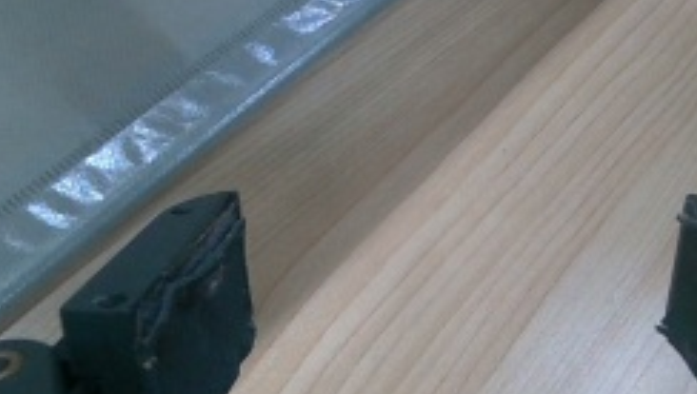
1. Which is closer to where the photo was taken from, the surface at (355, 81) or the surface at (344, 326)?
the surface at (344, 326)
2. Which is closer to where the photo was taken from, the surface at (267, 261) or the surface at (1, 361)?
the surface at (1, 361)
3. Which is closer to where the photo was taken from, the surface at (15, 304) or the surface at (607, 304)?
the surface at (15, 304)
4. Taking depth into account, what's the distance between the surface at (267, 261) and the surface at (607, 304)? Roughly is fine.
130 mm
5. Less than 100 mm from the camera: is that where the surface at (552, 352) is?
no
